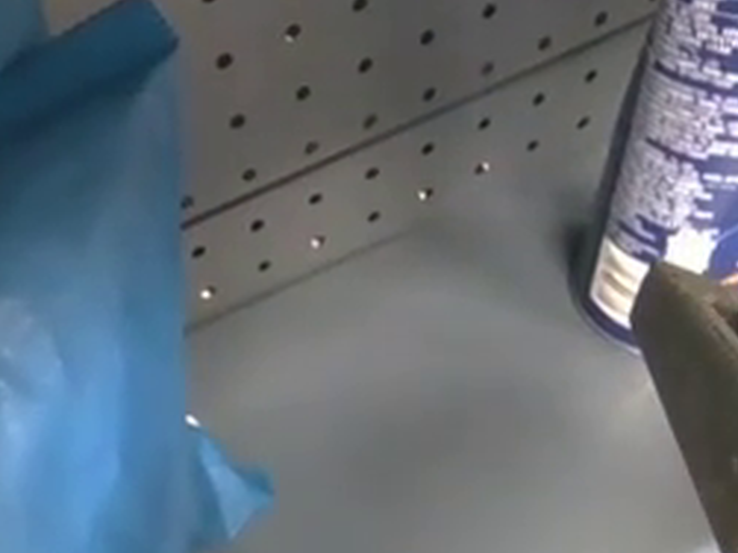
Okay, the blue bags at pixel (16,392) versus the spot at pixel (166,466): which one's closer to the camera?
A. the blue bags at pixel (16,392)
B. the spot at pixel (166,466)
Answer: A
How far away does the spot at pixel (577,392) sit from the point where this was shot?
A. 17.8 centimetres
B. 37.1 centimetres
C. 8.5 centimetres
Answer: B
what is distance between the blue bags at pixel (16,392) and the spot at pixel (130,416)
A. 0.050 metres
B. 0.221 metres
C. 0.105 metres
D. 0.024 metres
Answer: D
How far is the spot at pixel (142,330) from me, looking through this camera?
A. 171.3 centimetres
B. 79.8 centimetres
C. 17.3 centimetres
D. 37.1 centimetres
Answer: C
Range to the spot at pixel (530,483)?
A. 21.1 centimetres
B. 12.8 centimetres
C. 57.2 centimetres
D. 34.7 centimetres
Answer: D
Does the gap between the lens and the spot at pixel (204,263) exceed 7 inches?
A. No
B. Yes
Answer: B
